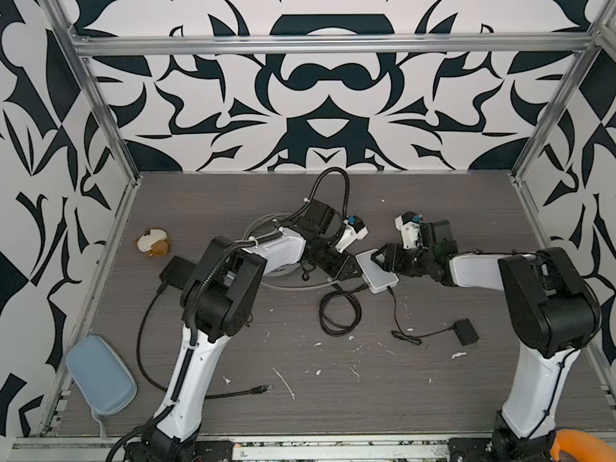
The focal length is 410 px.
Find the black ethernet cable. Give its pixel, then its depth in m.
(265, 388), 0.834 m
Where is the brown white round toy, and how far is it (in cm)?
(155, 243), 104.0 cm
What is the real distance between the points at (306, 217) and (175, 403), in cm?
42.8
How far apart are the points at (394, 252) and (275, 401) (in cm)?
40.3
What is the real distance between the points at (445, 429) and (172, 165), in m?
1.004
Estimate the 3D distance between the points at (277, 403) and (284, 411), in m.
0.023
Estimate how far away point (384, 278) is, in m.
0.990
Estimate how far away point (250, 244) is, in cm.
64.4
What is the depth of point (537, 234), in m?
1.152
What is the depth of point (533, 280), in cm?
55.9
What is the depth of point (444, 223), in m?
0.838
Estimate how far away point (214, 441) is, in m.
0.775
